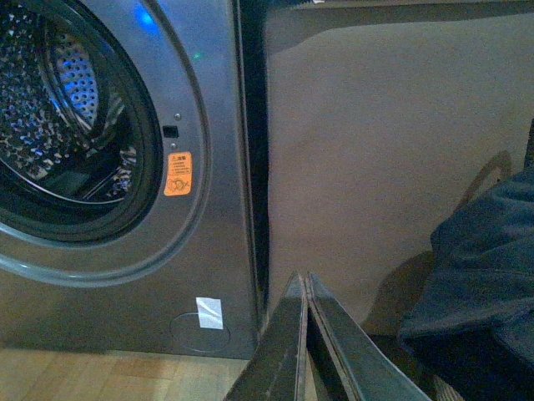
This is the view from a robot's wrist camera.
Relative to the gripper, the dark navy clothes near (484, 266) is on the right.
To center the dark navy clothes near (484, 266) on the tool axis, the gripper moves 16.3 centimetres to the right and 10.3 centimetres down.
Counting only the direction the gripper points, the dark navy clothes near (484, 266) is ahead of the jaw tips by 12.5 centimetres.
